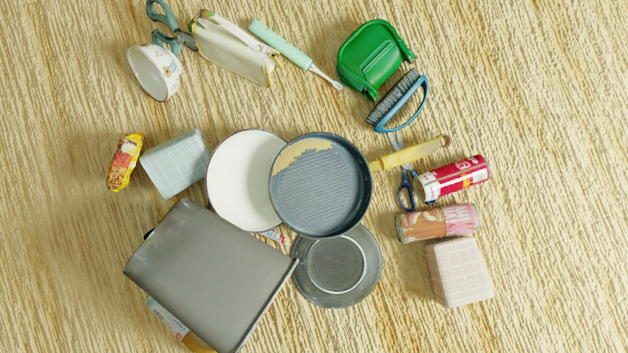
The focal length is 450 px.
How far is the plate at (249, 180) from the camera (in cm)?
83.8
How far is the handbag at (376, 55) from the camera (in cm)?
85.4
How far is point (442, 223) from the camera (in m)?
0.81
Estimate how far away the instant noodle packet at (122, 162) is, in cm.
83.5
